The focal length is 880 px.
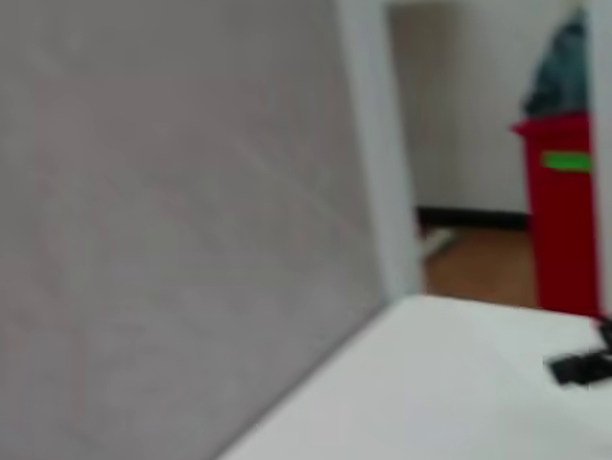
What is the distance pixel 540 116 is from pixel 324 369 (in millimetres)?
1494

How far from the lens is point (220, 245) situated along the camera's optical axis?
31.60 inches

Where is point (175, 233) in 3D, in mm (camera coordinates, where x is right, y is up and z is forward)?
(-109, -3, 737)

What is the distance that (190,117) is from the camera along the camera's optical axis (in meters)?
0.739

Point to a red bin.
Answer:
(559, 209)

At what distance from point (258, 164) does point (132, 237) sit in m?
0.179

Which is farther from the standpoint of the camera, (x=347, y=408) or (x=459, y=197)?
(x=459, y=197)

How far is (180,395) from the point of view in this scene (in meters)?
0.776

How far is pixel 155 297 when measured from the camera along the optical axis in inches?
28.42

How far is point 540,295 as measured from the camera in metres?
2.376

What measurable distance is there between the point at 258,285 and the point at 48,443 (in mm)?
277

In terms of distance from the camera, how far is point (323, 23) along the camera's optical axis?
0.893 m

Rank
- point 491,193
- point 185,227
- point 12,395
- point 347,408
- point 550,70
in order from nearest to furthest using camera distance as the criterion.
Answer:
point 12,395 < point 185,227 < point 347,408 < point 550,70 < point 491,193

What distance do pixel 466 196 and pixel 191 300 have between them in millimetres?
2302

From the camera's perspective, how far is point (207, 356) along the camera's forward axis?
0.806 meters

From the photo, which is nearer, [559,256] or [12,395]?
[12,395]

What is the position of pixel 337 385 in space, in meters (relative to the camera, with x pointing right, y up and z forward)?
(0.035, -0.172, 0.968)

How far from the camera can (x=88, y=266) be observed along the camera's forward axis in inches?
25.72
